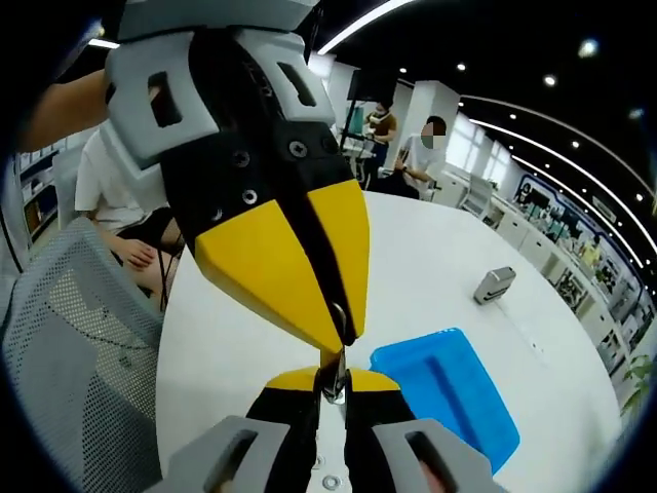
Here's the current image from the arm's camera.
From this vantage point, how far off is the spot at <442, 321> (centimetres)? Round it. about 29cm
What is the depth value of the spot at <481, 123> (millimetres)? about 3355mm
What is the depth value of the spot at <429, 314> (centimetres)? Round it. about 30cm
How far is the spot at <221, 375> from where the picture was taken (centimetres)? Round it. about 17cm
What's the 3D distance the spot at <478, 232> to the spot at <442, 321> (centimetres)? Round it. about 62cm
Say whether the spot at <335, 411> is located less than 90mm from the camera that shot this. no
